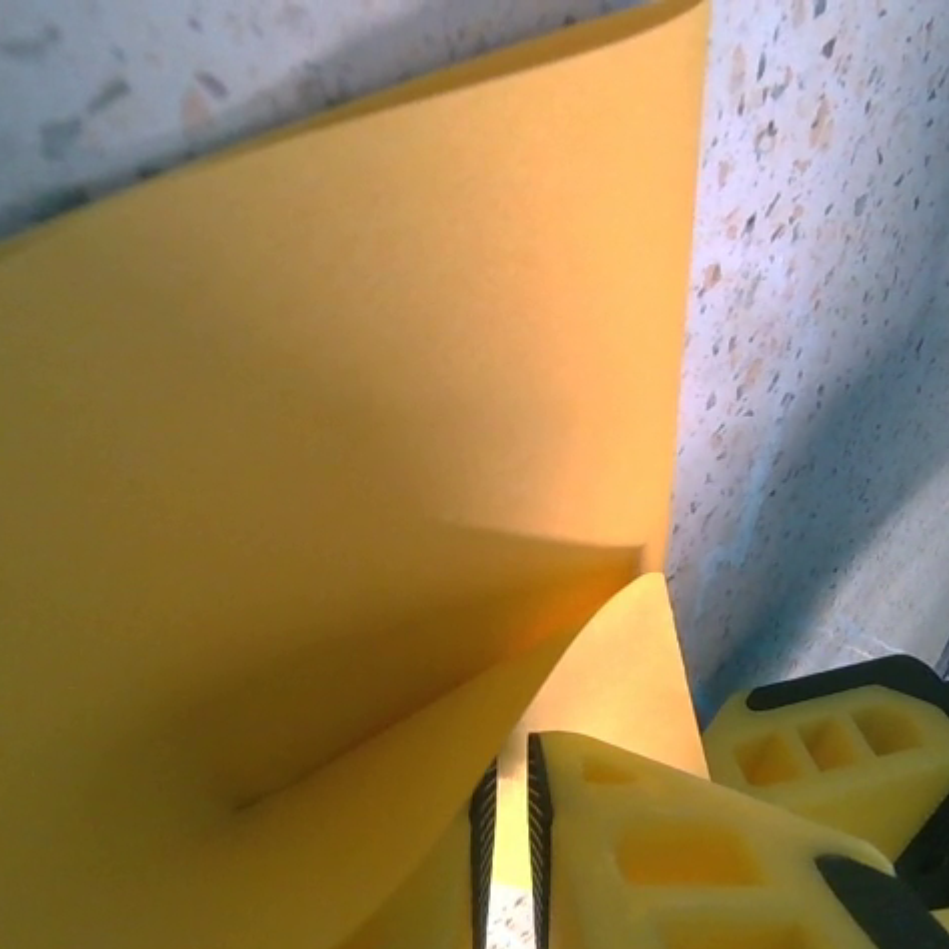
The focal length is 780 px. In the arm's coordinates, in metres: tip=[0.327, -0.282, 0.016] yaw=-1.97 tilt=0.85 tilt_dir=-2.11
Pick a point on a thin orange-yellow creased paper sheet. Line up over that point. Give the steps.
Thin orange-yellow creased paper sheet: pixel (261, 501)
Spot straight below the gripper: (498, 756)
Offset right in the image ≈ -0.021 m
Offset up in the image ≈ 0.048 m
Image right, in the arm's axes = (cos(yaw), sin(yaw)) = (cos(-1.97), sin(-1.97)) = (-0.389, -0.921)
Image up, in the arm's axes = (-sin(yaw), cos(yaw)) = (0.921, -0.389)
Move = offset right × image right + offset up × image up = -0.021 × (-0.389, -0.921) + 0.048 × (0.921, -0.389) = (0.052, 0.001) m
Target = tip + move = (0.327, -0.282) + (0.052, 0.001) = (0.379, -0.281) m
Distance to move = √(0.052² + 0.001²) = 0.052 m
Lined up before the move (within 0.02 m)? 0.052 ≥ 0.02, so no
